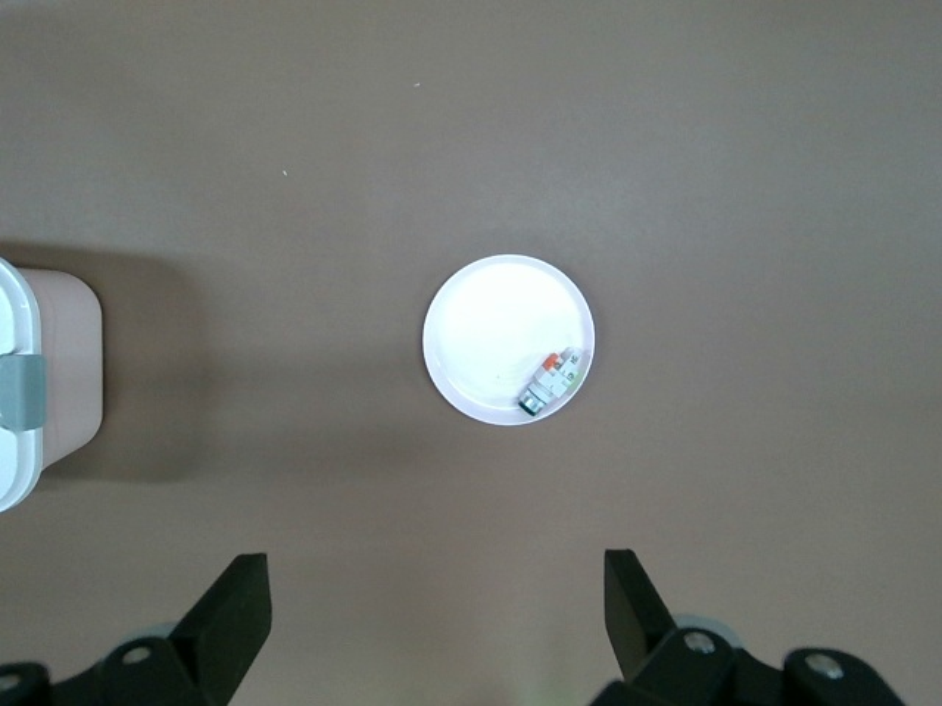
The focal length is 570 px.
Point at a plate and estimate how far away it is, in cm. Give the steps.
Pixel: (508, 312)
Opposite edges: (423, 339), (593, 339)
Size in pixels = 593 - 423 = 170 px
Actual size ≈ 18.5 cm
Distance = focal length × actual size / size in pixels = 570 × 18.5 / 170 = 62.0 cm
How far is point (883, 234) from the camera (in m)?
0.617
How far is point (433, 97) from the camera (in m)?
0.594
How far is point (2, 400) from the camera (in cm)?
47.5
